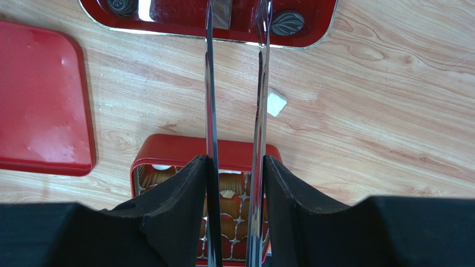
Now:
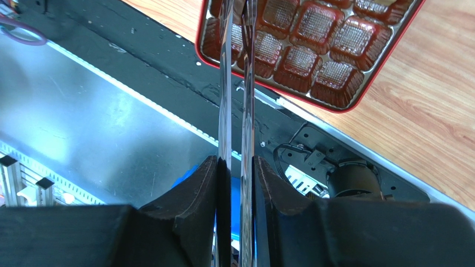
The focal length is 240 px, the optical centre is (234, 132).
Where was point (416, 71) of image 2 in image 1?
hidden
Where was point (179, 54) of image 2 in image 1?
hidden
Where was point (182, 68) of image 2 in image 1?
hidden
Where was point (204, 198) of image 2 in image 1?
on the gripper
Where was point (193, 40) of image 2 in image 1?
hidden
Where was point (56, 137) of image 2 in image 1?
out of view
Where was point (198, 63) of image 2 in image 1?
hidden
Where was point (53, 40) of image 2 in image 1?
out of view
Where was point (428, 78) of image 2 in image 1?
hidden
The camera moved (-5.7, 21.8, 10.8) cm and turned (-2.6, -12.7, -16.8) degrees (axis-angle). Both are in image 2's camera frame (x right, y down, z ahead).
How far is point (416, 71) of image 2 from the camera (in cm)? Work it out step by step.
Same point in image 1: hidden, so can't triangulate
Depth ≈ 26.1 cm
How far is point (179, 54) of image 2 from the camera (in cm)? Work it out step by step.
Same point in image 1: hidden, so can't triangulate
Depth ≈ 33.4 cm
